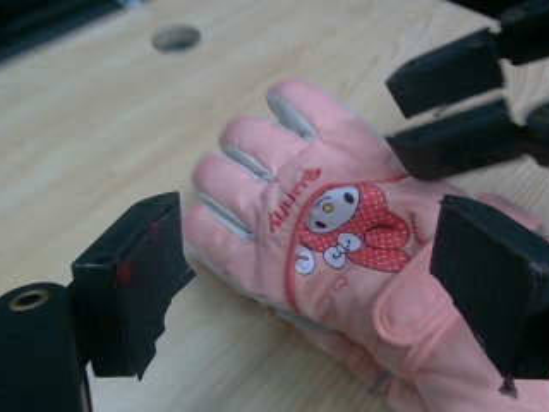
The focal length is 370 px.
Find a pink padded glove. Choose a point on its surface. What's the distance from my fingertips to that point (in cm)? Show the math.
Where the fingertips would meet: pixel (306, 231), depth ≈ 11.4 cm
Pink padded glove: pixel (311, 222), depth ≈ 16.2 cm
Forward = object depth − fingertip depth = 16.2 − 11.4 = 4.8 cm
Right of the fingertips ≈ 0.6 cm
Down from the fingertips ≈ -0.1 cm
Straight-line distance = √(forward² + right² + down²) = √(4.8² + 0.6² + (-0.1)²) = 4.8 cm
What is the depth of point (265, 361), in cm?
19.9
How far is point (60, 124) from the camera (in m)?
0.305
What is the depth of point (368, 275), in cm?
14.6
